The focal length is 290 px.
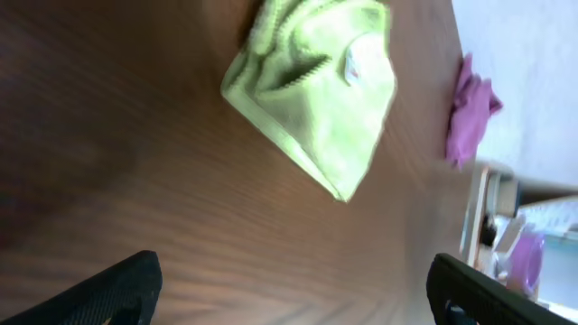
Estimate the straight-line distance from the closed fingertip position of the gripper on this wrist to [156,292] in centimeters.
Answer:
4.6

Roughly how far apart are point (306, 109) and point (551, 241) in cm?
282.5

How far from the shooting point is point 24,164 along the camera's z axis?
10.4 centimetres

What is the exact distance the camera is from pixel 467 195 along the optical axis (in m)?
0.871

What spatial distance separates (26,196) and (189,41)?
0.096m

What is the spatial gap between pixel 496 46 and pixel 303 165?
2.134 ft

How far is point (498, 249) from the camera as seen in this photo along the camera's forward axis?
118.9 cm

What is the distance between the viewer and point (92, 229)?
123 millimetres

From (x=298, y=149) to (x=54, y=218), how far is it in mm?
139

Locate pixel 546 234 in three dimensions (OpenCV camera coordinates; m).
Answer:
(1.623, 0.452, 1.840)

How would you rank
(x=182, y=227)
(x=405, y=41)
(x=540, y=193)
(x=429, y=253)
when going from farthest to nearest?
(x=540, y=193)
(x=429, y=253)
(x=405, y=41)
(x=182, y=227)

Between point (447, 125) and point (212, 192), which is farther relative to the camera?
point (447, 125)

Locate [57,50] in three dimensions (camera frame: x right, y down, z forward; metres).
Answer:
(-0.087, -0.042, 0.108)

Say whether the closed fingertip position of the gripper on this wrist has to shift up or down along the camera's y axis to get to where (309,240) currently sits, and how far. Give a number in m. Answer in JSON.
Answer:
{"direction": "down", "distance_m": 0.032}

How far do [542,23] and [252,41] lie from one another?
67.5 centimetres

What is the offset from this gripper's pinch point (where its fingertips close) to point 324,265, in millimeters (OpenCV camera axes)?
(32, 62, 176)

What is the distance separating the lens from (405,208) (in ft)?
1.436

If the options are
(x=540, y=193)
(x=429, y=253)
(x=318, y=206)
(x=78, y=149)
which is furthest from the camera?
(x=540, y=193)

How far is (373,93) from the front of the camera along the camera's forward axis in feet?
0.741

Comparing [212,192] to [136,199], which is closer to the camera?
[136,199]

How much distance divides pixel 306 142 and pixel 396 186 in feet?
0.854

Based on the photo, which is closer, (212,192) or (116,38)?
(116,38)

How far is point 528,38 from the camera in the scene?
0.592 m

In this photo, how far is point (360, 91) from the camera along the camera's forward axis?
0.210 metres

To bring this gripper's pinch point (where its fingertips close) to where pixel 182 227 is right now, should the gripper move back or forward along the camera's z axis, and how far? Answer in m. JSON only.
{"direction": "forward", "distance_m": 0.060}

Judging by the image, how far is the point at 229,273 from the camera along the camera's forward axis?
184 mm

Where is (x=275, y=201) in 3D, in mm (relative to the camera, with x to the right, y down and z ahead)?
(-11, 28, 210)
